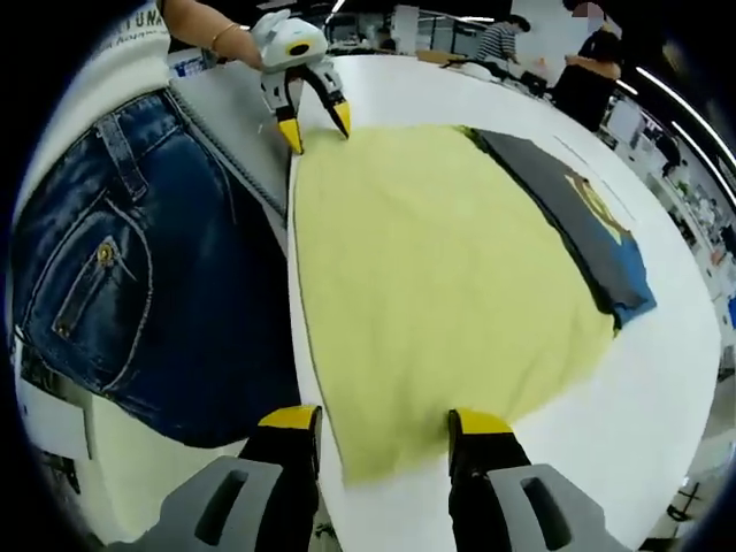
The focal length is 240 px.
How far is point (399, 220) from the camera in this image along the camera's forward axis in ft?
0.609

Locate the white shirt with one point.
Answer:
(127, 47)

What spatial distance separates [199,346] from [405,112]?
42.8cm

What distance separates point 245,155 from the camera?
0.161 metres

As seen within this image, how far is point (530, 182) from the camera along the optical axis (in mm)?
225

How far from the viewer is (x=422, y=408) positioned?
0.120 meters

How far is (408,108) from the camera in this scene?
1.097 ft

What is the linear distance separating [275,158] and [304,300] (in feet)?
0.624

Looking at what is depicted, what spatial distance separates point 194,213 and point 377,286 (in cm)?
13.3

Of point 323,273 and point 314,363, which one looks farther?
point 323,273

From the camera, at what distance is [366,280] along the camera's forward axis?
15.7 centimetres

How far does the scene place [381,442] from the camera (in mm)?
110

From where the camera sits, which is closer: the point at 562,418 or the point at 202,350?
the point at 562,418

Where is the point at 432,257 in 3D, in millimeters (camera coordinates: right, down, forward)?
(37, -29, 168)

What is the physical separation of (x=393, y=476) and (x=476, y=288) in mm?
128

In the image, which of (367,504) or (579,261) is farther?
(579,261)

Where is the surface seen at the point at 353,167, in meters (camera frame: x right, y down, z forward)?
(-0.027, -0.133, 0.223)

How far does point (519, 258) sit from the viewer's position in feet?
0.567
